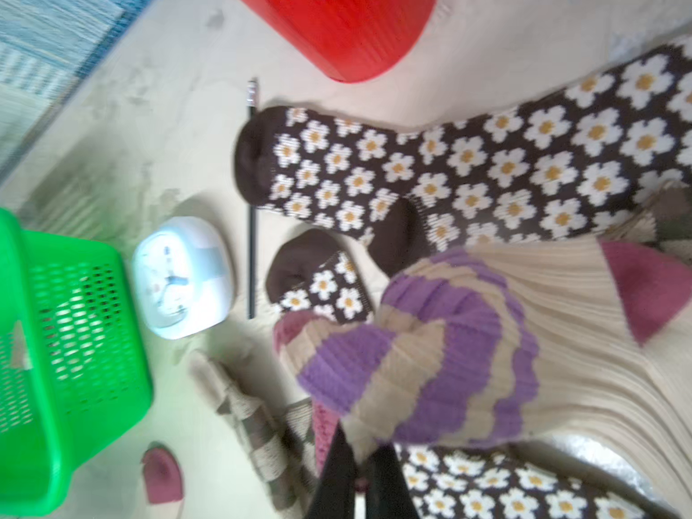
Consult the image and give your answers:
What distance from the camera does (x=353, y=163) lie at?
0.22 meters

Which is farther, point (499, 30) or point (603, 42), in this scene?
point (499, 30)

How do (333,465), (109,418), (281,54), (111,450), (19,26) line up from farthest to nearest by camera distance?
(111,450)
(19,26)
(109,418)
(281,54)
(333,465)

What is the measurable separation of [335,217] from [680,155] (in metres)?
0.19

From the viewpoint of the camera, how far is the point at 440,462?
0.18 meters

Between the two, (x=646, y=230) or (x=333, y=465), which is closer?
(x=333, y=465)

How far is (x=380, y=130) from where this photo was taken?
0.21 metres

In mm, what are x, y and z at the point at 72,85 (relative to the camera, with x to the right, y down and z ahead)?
(-359, -215, 416)

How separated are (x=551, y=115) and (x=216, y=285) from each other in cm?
26.3

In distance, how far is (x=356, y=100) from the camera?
8.63 inches

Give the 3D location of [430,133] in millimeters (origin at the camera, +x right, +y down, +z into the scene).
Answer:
(53, -74, 187)

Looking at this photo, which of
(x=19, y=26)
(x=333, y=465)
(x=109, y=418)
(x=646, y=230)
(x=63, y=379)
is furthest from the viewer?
(x=19, y=26)

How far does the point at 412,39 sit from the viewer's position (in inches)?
7.59

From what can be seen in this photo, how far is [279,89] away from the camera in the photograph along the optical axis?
0.825 feet

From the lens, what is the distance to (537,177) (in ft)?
0.53

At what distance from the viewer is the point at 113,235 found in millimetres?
378

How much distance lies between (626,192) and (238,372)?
12.34 inches

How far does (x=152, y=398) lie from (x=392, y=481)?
389 mm

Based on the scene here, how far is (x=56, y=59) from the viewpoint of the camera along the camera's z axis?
39.8 centimetres

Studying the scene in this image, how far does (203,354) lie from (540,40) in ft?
1.05

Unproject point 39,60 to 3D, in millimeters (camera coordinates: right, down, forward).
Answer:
(-382, -231, 395)

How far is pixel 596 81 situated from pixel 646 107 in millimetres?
26

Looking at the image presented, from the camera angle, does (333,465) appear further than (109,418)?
No
